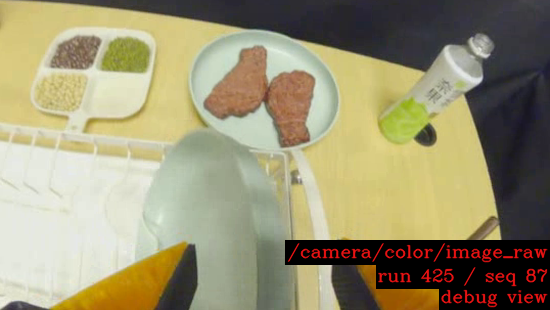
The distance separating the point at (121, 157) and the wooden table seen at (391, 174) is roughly 360 mm.
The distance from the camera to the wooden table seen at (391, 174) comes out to 457 mm.
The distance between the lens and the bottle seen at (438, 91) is 363 mm.
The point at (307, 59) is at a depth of 484 mm.
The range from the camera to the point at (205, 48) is 434 mm.
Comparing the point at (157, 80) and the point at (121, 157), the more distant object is the point at (157, 80).
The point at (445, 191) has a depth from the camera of 470 mm.
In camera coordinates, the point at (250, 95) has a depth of 425 mm.
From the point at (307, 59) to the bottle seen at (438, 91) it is 210 mm.
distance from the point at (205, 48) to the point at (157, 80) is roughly 85 mm
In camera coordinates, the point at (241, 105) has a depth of 415 mm.
